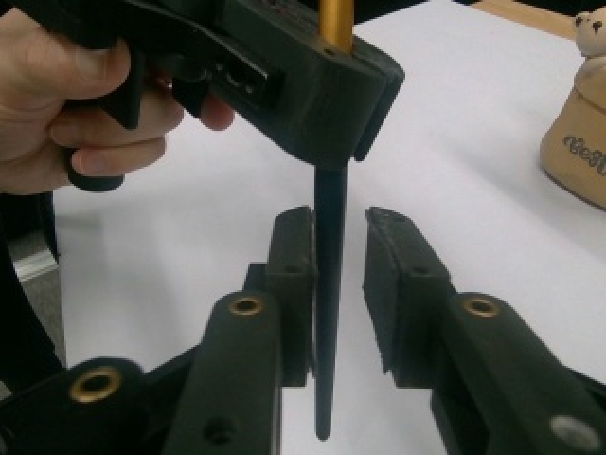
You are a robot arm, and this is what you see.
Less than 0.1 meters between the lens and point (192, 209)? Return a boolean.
false

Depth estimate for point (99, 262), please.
26.1 centimeters

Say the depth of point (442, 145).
30.8 centimeters

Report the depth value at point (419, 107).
35.0 centimeters

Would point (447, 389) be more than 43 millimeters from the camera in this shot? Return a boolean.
true

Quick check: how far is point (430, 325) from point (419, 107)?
30.6 centimeters

